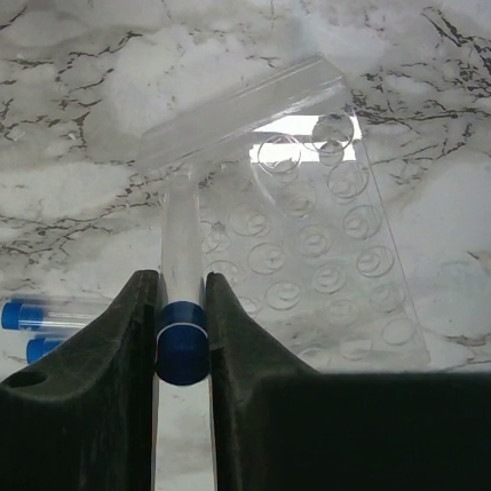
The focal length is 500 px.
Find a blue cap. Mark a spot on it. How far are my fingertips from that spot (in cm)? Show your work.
Where the fingertips would meet: pixel (184, 282), depth ≈ 14.9 cm
Blue cap: pixel (183, 341), depth ≈ 11.4 cm
Forward = object depth - fingertip depth = 11.4 - 14.9 = -3.5 cm
Right of the fingertips ≈ 0.1 cm
Down from the fingertips ≈ 0.9 cm
Total distance = sqrt(forward^2 + right^2 + down^2) = sqrt((-3.5)^2 + 0.1^2 + 0.9^2) = 3.6 cm
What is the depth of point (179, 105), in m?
0.195
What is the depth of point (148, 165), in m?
0.206
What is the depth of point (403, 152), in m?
0.205
